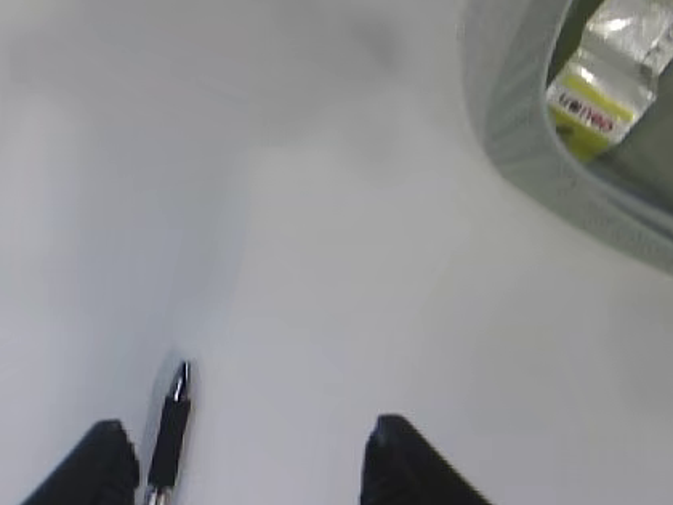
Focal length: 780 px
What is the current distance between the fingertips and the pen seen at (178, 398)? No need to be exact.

22 centimetres

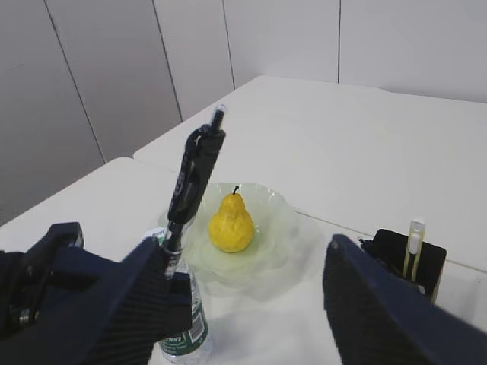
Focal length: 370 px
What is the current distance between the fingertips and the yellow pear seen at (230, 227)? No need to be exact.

45 centimetres

